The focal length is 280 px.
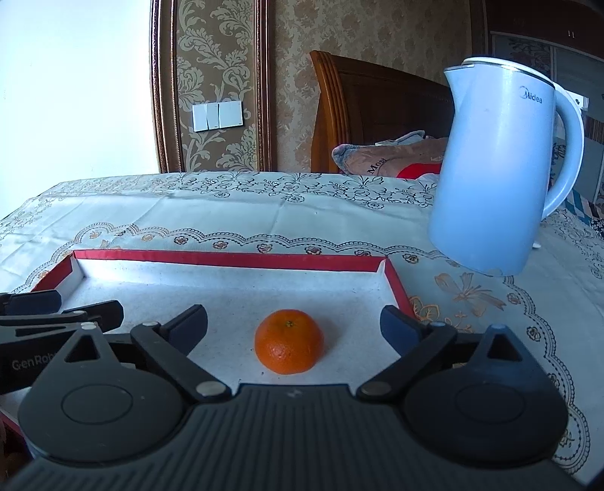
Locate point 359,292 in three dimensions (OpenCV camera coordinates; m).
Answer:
(0.057, 0.046, 0.234)

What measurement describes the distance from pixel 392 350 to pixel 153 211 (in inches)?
14.79

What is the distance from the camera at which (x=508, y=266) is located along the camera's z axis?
25.1cm

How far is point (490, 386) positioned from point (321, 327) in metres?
0.161

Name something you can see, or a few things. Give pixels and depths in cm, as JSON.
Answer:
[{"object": "light blue electric kettle", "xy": [498, 170], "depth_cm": 22.5}, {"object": "orange", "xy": [288, 341], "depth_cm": 15.7}]

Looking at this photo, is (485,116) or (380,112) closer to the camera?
(485,116)

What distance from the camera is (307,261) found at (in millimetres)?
232

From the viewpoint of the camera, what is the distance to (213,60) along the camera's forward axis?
29.79 inches

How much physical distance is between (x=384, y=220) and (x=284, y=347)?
263 millimetres

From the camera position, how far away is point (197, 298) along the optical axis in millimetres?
230

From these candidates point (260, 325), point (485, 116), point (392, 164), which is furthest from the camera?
point (392, 164)

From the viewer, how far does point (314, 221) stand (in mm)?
362

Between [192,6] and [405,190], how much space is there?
2.779 feet

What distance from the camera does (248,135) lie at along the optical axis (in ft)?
3.117

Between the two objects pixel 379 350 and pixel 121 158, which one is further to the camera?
pixel 121 158

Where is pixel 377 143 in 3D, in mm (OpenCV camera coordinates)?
(394, -442, 1209)

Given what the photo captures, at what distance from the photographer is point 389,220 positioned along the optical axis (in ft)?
1.205

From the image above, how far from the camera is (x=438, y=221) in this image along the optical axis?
30.6 cm
